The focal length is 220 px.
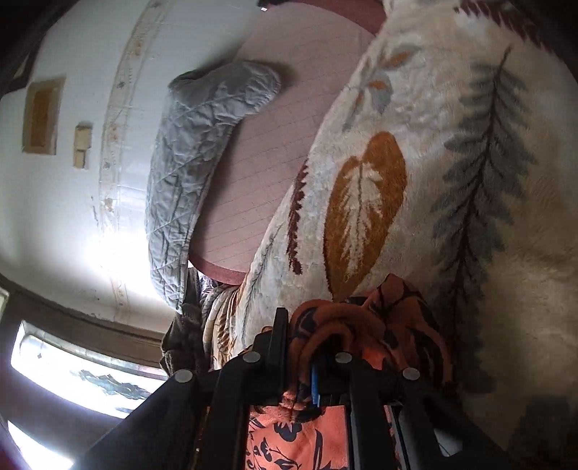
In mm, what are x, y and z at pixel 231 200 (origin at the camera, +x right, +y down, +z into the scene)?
(-127, -111, 436)

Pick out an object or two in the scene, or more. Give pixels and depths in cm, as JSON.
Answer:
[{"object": "garment", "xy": [361, 325], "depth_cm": 10.3}, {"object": "cream blanket", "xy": [470, 181], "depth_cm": 9.8}]

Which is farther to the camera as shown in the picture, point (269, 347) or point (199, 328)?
point (199, 328)

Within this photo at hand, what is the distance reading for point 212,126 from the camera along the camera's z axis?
11.95 inches

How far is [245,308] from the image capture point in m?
0.450

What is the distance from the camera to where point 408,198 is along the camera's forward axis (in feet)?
0.483

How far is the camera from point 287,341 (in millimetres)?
93

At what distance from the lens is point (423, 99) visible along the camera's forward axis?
13.2cm

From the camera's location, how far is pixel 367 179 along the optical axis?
19.7 cm

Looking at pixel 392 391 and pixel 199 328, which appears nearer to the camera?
pixel 392 391

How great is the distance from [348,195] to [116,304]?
4.850ft

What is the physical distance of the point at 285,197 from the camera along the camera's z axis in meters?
0.406

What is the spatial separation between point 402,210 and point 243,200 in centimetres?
35.0

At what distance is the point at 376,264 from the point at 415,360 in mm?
87

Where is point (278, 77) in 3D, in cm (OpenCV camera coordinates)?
(-2.4, -28.6, 27.6)

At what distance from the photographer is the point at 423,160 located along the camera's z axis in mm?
134

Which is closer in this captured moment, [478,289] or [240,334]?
[478,289]

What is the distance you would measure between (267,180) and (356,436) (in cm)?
42.1
